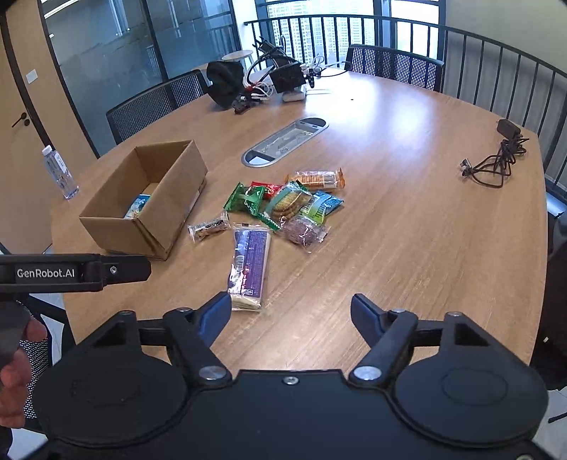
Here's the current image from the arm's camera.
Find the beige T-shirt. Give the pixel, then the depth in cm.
I don't see any beige T-shirt in this image.
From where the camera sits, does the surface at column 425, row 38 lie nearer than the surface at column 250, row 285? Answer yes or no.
No.
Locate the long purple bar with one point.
column 249, row 263
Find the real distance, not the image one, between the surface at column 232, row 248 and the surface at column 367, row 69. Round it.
They're about 102cm apart.
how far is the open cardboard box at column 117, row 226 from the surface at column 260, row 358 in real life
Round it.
About 27cm, straight-line.
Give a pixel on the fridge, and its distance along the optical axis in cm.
I can't find the fridge in this picture.
